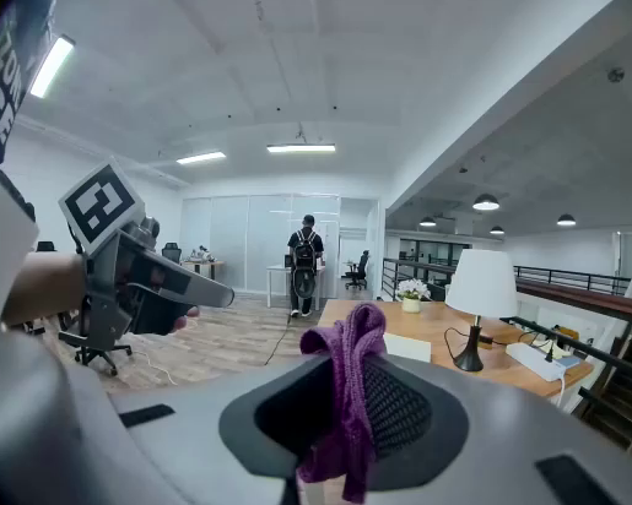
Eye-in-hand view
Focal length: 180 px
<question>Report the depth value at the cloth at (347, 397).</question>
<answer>0.08 meters from the camera.</answer>
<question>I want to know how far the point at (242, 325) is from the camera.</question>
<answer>The point at (242, 325) sits about 2.43 meters away.</answer>
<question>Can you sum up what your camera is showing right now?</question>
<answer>I see a bright, open office with desks, chairs and a person standing near glass panels, while a purple cloth hangs from the gripper in front of me.</answer>
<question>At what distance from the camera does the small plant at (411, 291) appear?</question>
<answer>I'd say 0.88 meters.</answer>
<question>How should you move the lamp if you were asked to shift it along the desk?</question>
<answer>Hold it by its dark base and keep the cord from snagging.</answer>
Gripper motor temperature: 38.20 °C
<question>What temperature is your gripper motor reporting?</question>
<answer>38.20 °C</answer>
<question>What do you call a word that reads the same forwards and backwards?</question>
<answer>A word like that is called a palindrome.</answer>
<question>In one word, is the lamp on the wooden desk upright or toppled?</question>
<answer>Upright</answer>
